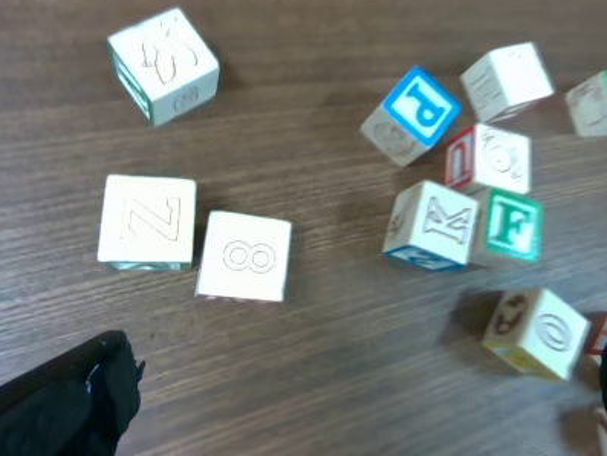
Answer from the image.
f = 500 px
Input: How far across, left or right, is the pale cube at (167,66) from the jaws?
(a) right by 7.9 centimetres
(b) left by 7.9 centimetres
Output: b
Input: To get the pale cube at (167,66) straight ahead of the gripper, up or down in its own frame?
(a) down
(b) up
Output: b
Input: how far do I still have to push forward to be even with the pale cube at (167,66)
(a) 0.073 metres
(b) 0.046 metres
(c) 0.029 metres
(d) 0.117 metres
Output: d
